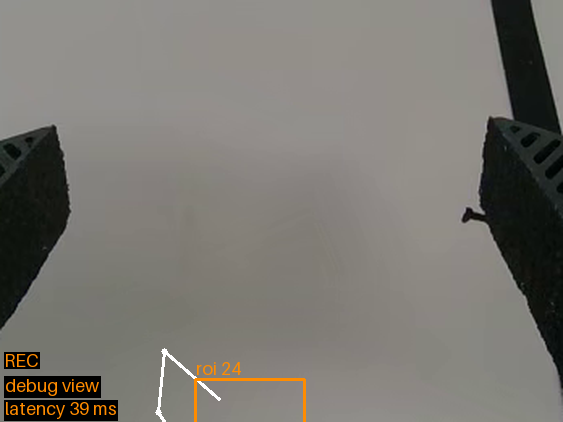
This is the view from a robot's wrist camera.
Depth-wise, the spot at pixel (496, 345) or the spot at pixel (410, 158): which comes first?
the spot at pixel (496, 345)
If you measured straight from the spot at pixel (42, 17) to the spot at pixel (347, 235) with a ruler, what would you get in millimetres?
approximately 243 millimeters
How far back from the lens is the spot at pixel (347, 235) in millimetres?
approximately 307 millimeters
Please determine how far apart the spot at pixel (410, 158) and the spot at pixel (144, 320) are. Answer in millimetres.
approximately 153 millimeters
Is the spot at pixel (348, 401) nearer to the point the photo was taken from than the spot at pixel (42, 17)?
yes
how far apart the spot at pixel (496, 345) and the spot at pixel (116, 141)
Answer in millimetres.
approximately 214 millimeters
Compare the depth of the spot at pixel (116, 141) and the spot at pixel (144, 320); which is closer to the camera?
the spot at pixel (144, 320)
